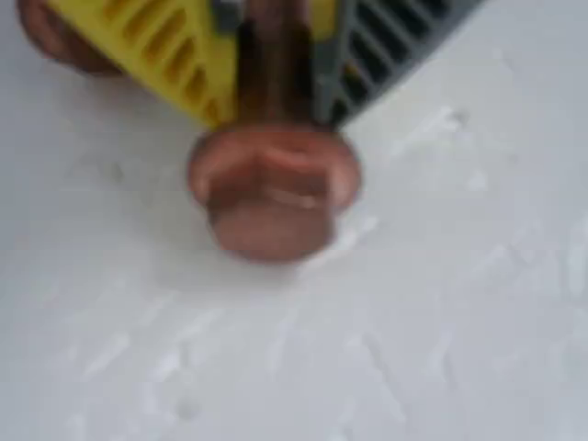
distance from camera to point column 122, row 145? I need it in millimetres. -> 106
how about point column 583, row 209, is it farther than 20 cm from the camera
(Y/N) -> N
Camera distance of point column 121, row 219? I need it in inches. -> 4.4
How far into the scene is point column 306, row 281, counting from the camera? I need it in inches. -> 4.8
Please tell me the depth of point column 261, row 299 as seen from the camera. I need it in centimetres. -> 12.2
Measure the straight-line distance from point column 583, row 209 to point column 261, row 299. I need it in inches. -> 3.7
